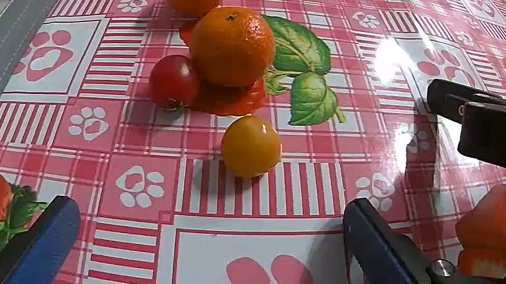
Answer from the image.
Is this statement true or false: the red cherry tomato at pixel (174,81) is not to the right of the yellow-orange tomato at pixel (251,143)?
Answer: True
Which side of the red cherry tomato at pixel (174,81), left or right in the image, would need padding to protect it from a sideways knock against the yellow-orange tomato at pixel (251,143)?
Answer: Right
